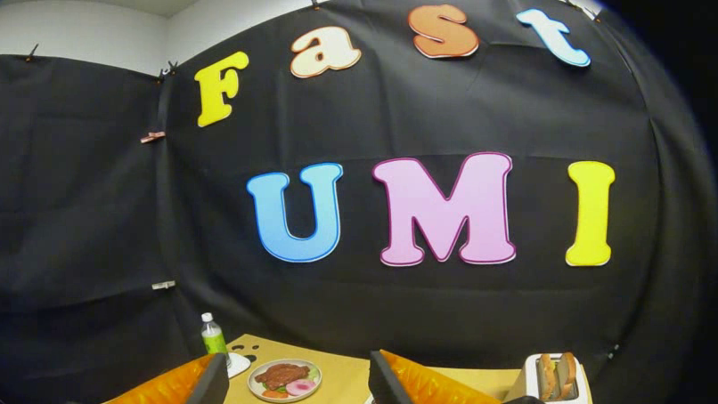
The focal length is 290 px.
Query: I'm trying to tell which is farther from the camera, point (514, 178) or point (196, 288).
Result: point (196, 288)
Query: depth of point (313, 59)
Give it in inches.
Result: approx. 31.9 inches
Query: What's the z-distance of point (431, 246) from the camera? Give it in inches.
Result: approx. 28.6 inches
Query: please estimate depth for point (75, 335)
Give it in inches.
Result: approx. 20.9 inches
